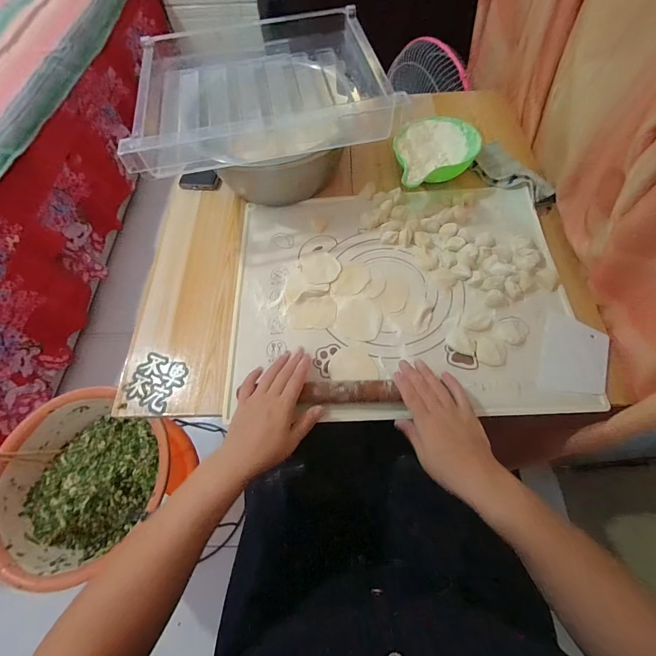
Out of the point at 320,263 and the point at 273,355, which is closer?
the point at 273,355

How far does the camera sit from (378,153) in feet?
2.122

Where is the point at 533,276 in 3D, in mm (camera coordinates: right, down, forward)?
(318, -79, 514)

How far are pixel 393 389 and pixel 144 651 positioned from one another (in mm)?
344

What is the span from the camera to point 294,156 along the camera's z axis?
503 mm

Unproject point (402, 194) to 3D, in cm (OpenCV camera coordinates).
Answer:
(13.1, -23.5, 58.3)

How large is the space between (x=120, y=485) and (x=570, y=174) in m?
0.898

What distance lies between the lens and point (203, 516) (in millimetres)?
315

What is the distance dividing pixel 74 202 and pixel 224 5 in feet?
4.102

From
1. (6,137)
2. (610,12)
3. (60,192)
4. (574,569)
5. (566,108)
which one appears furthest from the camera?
(60,192)

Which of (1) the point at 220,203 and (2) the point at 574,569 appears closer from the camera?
(2) the point at 574,569

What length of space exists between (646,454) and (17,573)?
1.081 metres

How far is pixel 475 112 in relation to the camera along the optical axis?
750 millimetres

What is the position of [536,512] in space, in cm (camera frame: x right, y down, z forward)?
(20.3, 18.0, 32.3)

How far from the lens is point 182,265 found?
57.2 cm

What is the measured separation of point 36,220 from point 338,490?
1.083 metres

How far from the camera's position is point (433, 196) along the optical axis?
0.589 meters

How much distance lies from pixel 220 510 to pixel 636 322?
55.1 cm

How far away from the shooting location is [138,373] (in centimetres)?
48.6

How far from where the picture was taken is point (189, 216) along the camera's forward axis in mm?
624

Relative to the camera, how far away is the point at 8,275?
854 mm

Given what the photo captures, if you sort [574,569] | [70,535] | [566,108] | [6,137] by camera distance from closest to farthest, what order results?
[574,569] < [566,108] < [70,535] < [6,137]

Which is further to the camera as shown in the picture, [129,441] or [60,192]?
[60,192]
